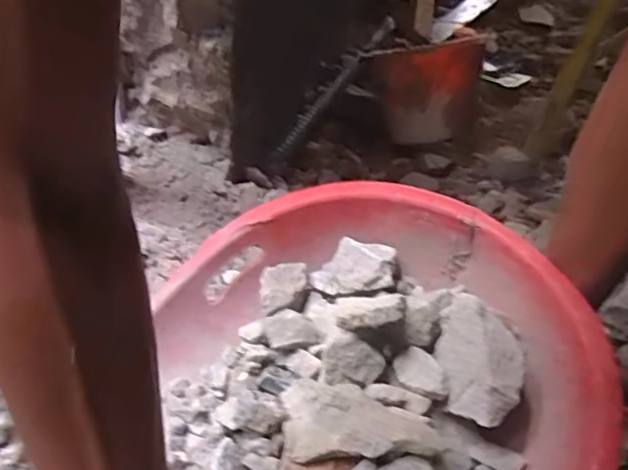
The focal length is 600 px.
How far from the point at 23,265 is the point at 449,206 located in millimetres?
491

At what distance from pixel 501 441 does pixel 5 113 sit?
21.30 inches

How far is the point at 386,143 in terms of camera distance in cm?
117.6

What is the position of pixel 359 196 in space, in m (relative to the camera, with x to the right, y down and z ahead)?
(0.046, -0.036, 0.648)

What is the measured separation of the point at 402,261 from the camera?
2.253 ft

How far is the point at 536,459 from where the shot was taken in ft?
1.808

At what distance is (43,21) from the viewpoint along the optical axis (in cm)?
18.8

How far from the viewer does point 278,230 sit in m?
0.655

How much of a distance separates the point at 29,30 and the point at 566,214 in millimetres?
496

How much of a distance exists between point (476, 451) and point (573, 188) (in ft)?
0.847

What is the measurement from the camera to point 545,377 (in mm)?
576

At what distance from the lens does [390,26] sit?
149.5 cm

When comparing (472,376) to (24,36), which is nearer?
(24,36)

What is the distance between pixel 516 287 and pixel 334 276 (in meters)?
0.185

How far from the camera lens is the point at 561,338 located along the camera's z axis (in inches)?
21.91

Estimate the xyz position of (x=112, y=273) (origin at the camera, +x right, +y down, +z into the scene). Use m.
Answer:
(-0.084, 0.017, 0.246)

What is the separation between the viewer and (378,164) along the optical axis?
1170mm

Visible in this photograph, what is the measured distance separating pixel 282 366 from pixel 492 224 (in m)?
0.251

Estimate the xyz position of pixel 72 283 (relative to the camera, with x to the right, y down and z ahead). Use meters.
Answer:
(-0.093, 0.019, 0.224)
